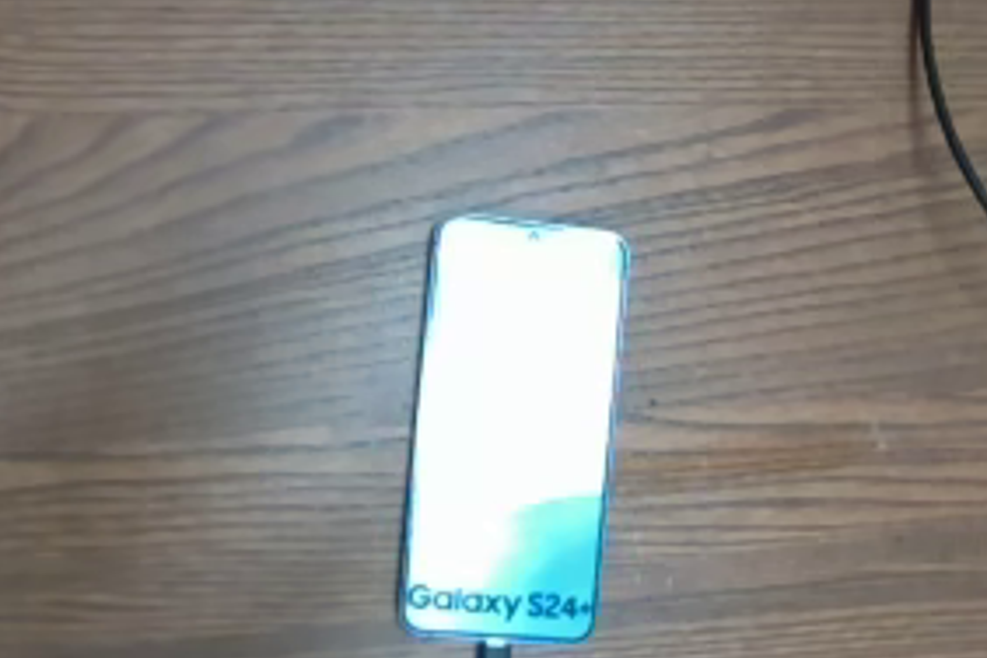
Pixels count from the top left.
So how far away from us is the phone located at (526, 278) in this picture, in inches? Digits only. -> 17.1
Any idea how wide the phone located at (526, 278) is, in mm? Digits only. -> 77
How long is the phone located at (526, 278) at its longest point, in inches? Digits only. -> 6.2
